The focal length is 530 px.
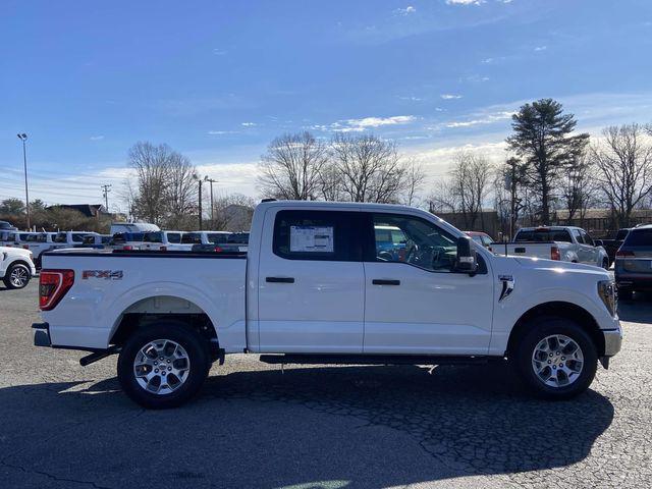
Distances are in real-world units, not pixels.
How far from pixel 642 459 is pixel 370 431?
2.08 m

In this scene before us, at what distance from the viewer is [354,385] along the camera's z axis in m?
6.04

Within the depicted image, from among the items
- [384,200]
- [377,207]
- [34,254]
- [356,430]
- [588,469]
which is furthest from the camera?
[384,200]

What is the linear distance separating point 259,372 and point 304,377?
0.62 meters

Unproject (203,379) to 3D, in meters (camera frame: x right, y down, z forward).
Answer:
(-1.21, 1.33, 5.24)

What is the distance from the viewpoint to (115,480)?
371 cm

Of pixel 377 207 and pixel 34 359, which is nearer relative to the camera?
pixel 377 207

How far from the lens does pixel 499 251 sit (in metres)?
12.1

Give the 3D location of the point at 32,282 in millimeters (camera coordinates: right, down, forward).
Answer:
(-10412, 1353, 18844)

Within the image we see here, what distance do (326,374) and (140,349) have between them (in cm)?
234

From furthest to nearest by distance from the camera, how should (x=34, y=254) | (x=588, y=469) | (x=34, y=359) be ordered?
(x=34, y=254) → (x=34, y=359) → (x=588, y=469)

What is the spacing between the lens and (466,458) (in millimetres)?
4031

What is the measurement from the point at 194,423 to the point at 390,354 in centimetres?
197

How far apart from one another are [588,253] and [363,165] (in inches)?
1849

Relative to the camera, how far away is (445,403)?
17.6 ft

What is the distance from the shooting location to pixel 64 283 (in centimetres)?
518

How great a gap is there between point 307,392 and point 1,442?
284 centimetres

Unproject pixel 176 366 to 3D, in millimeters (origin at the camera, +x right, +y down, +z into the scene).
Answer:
(-1475, 1203, 5258)

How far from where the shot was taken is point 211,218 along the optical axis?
230 feet

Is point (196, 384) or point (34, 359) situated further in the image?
point (34, 359)

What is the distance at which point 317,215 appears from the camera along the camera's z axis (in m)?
5.41

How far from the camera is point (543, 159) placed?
54938 mm

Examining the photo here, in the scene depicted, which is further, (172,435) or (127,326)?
(127,326)
